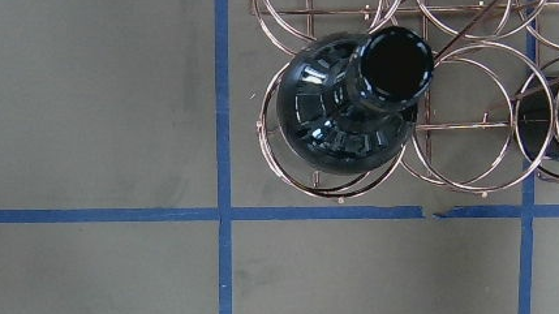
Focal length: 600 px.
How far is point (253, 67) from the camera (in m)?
0.448
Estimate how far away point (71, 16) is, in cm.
43.7
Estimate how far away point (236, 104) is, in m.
0.450
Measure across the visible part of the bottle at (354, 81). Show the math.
True size ≈ 6.5 cm
Opposite edges: (348, 34), (366, 170)
Apparent size = √((366 − 348)² + (170 − 34)²) = 137 px
